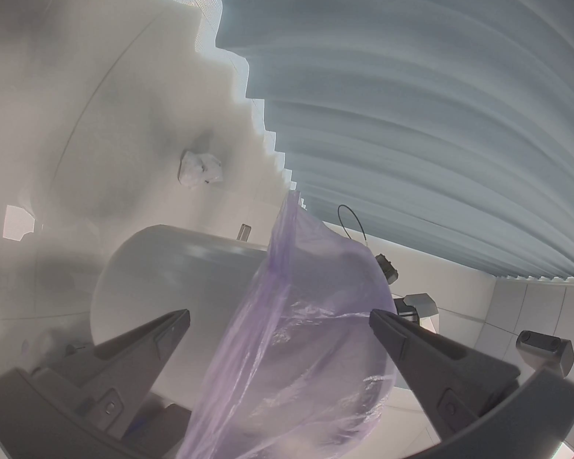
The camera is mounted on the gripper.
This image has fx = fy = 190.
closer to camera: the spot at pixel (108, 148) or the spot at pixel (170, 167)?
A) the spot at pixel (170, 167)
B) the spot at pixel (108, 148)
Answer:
B) the spot at pixel (108, 148)
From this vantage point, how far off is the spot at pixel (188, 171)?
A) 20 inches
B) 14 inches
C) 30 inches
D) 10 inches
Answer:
A) 20 inches
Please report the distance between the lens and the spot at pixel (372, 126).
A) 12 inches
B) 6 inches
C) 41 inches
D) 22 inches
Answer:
D) 22 inches
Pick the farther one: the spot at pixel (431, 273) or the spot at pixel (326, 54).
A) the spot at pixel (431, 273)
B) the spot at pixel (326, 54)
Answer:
A) the spot at pixel (431, 273)
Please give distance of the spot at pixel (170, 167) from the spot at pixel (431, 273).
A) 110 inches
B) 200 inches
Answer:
A) 110 inches
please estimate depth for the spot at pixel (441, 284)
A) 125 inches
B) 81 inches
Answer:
B) 81 inches
